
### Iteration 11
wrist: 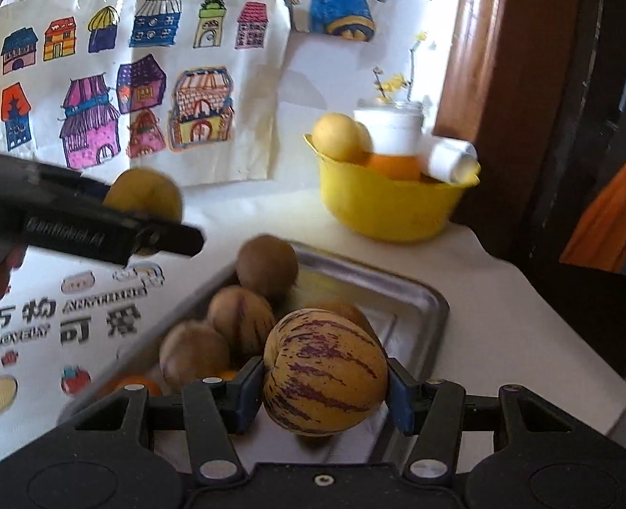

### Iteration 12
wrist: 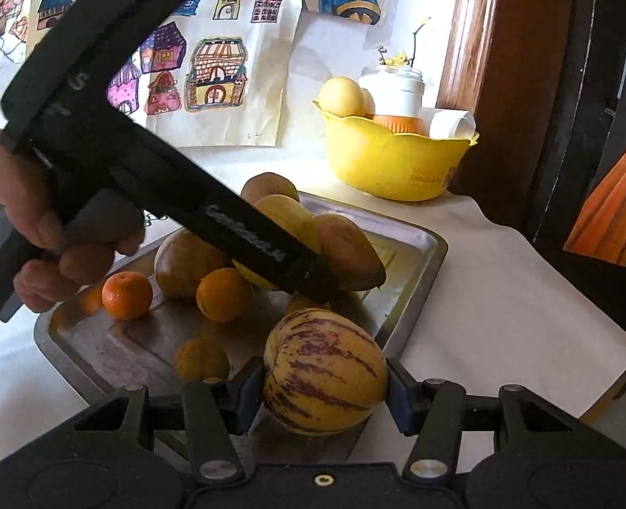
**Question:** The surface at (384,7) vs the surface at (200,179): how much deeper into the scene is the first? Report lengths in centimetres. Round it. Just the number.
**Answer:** 34

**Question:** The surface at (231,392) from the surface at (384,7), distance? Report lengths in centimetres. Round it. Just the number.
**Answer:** 56

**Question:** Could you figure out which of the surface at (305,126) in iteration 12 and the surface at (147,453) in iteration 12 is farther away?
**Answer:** surface at (305,126) in iteration 12

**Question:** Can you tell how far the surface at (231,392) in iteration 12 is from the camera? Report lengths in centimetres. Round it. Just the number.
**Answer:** 10

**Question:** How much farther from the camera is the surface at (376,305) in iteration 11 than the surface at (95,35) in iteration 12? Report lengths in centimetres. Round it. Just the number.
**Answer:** 24

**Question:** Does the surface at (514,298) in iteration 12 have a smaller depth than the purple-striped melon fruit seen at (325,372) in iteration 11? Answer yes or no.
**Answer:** No.

